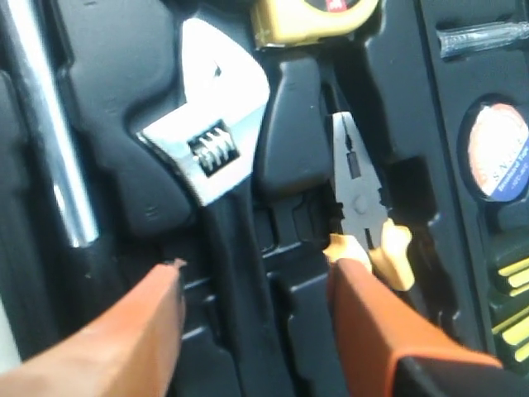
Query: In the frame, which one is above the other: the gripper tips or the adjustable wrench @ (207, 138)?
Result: the adjustable wrench @ (207, 138)
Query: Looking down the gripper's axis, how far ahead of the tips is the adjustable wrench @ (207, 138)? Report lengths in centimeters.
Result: 3.1 cm
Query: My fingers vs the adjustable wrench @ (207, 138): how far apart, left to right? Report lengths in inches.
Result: left: 0.7 in
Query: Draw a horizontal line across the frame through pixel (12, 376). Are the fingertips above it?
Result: yes
